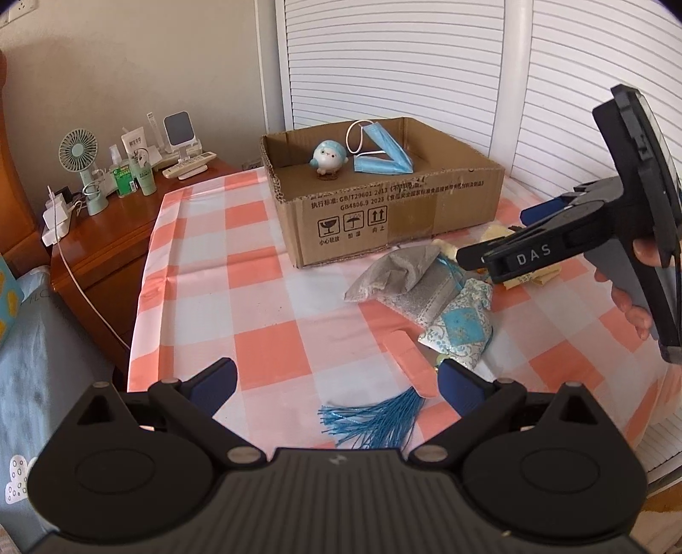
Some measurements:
<question>what is distance of the blue tassel @ 375,422 to the camera
Roughly is fine.</question>
<answer>The blue tassel @ 375,422 sits about 8 inches away.</answer>
<question>what is distance of the green fan @ 79,158 to the camera
Roughly is fine.</question>
<answer>The green fan @ 79,158 sits about 20 inches away.</answer>
<question>what is distance of the wooden nightstand @ 107,239 to the camera
Roughly is fine.</question>
<answer>The wooden nightstand @ 107,239 sits about 19 inches away.</answer>
<question>what is distance of the spot at pixel 361,265 to the camera
Roughly is fine.</question>
<answer>The spot at pixel 361,265 sits about 13 inches away.</answer>
